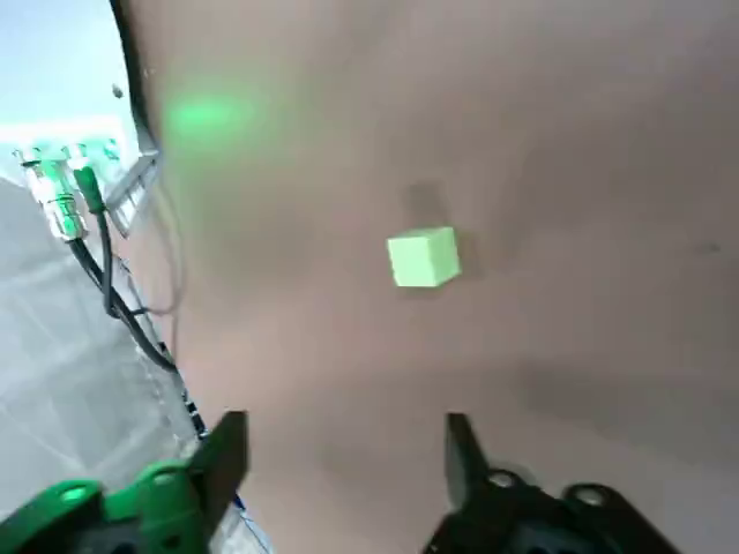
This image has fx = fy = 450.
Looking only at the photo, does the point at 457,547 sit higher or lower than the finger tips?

The point at 457,547 is lower in the photo.

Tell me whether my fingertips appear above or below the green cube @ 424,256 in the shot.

In the shot, the fingertips are below the green cube @ 424,256.

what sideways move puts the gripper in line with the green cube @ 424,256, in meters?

It comes to 0.028m to the right.

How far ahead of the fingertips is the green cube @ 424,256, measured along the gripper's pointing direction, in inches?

About 1.0in, forward only.

